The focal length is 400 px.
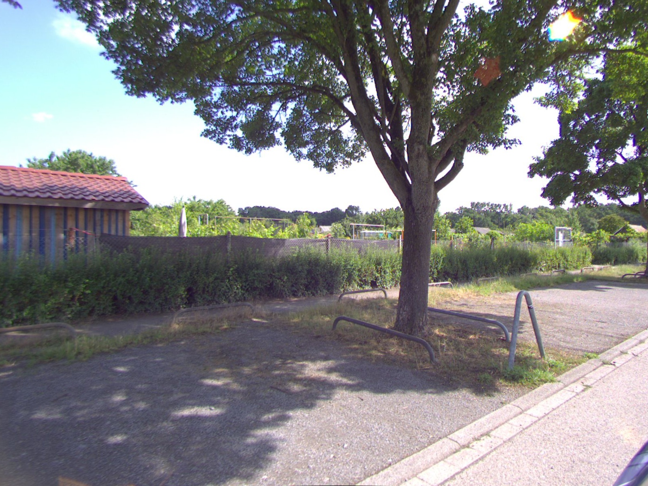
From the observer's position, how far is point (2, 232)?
29.1 ft

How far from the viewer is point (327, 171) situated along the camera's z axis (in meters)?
10.3

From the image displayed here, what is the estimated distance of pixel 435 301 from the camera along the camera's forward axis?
9.19 m

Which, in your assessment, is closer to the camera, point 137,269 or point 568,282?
point 137,269

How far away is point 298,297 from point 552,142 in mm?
11670

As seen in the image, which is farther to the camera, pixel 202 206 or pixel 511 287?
pixel 202 206

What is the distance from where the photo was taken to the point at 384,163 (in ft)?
19.0

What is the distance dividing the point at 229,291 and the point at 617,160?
48.3ft

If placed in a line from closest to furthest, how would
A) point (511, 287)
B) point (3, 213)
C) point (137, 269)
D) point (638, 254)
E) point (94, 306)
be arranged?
1. point (94, 306)
2. point (137, 269)
3. point (3, 213)
4. point (511, 287)
5. point (638, 254)

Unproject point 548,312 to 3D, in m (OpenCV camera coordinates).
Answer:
(4.63, 1.39, 8.13)

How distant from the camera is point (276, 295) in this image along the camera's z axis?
1016 cm

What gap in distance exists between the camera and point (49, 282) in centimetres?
710

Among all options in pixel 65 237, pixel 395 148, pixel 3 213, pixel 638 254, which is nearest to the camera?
pixel 395 148

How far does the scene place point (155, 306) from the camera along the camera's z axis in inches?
327

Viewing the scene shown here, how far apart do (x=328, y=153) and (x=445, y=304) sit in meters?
4.55

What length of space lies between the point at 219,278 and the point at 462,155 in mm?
5804

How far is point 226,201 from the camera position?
1666 inches

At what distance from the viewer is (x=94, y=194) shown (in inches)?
385

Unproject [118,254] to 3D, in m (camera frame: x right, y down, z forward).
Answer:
(-4.04, 0.22, 8.10)

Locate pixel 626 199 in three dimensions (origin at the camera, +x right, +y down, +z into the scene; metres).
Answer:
(12.59, -1.75, 16.22)

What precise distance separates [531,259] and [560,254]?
11.6ft

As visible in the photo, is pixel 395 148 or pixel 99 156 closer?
pixel 395 148

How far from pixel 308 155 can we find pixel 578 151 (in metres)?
10.6
